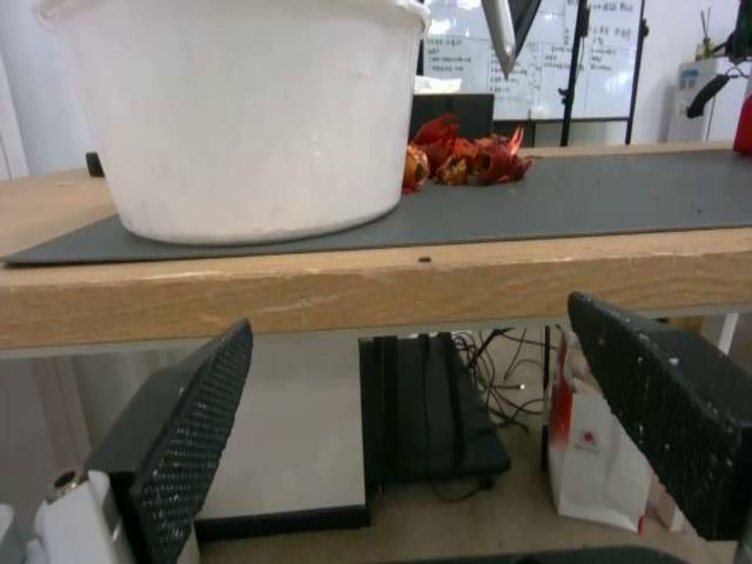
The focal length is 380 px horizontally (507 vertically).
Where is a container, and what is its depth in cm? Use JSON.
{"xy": [249, 120], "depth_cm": 16.2}
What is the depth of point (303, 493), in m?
1.062
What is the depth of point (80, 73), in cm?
17.5
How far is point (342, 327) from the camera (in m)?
0.156
